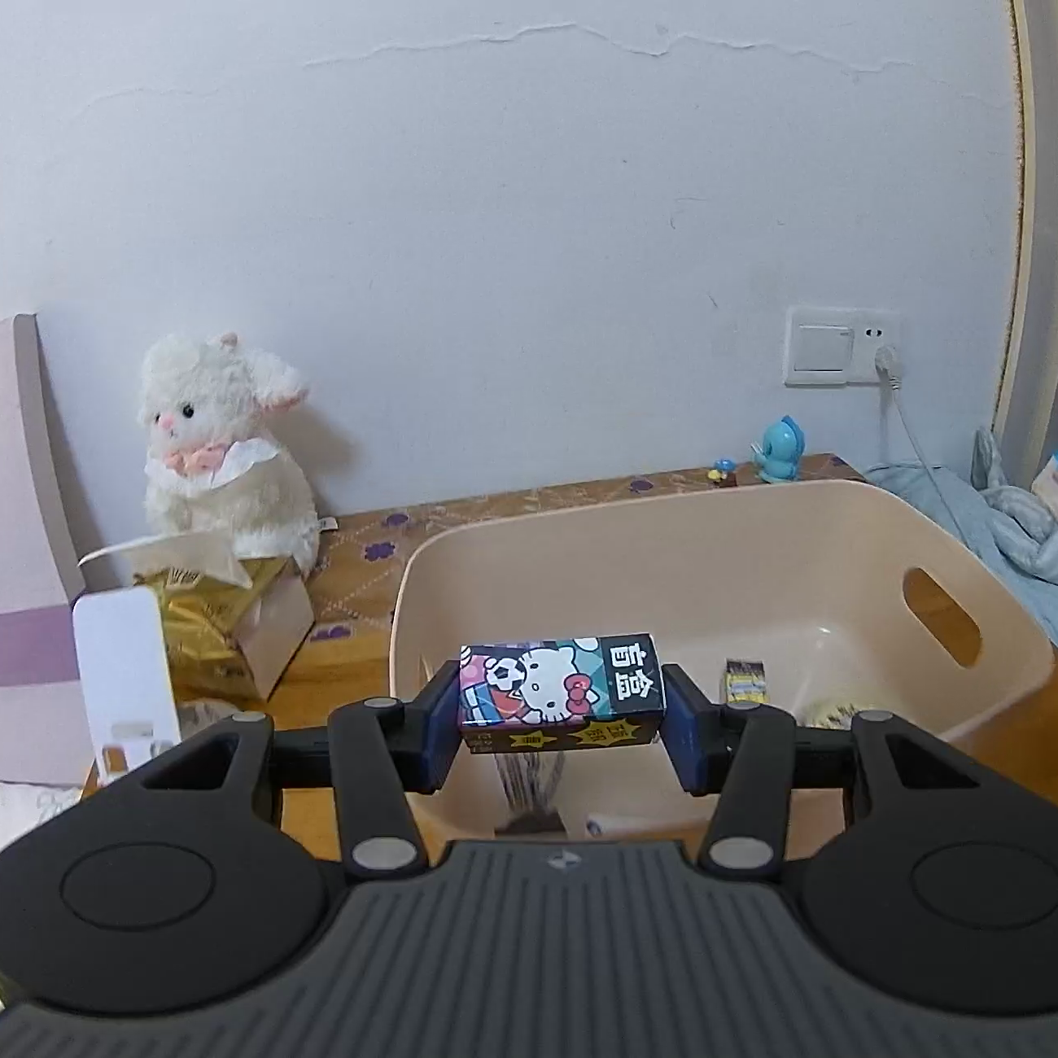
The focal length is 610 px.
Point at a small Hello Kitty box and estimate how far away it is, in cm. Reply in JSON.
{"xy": [552, 696], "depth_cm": 13.7}
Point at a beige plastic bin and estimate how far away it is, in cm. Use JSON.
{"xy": [787, 578], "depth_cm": 38.3}
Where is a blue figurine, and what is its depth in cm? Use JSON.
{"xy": [782, 446], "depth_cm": 58.8}
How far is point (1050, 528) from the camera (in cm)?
54.6
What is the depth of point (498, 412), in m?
0.578
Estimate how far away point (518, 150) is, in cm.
45.6
